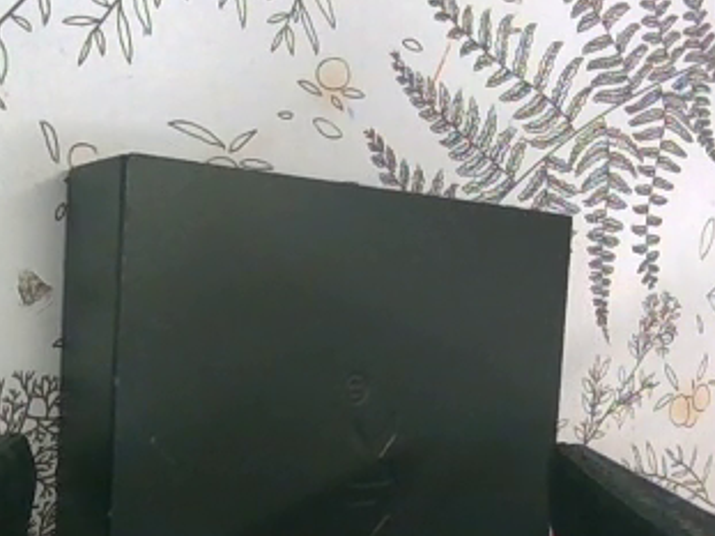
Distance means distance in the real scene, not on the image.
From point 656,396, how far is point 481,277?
0.343ft

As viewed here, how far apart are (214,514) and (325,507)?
0.021 m

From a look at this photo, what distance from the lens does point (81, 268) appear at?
0.143 m

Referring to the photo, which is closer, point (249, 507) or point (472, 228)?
point (249, 507)

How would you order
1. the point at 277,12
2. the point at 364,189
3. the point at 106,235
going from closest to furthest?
the point at 106,235, the point at 364,189, the point at 277,12

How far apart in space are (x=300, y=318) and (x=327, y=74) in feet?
0.195

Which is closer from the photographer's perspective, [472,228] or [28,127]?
[28,127]

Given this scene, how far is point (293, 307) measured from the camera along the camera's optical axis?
0.148 metres

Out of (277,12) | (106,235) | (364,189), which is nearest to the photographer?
(106,235)

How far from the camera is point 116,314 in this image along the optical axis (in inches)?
5.16

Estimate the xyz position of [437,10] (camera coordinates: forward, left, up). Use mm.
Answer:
(203, -17, 55)

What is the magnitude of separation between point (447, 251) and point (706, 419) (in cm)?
14.0

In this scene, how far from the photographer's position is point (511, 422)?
0.178 metres

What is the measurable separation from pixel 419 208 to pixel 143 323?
0.184ft

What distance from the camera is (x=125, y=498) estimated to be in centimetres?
13.0

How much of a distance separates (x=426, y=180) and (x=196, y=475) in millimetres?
91

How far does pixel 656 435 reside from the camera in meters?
0.253

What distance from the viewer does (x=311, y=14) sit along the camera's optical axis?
0.183 metres

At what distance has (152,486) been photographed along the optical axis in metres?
0.133

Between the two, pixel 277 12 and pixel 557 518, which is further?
pixel 277 12

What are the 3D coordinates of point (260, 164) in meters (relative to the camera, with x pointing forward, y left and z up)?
(0.176, 0.019, 0.020)

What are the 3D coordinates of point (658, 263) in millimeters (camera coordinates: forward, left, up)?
(252, -82, 1)

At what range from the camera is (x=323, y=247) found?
0.498 feet
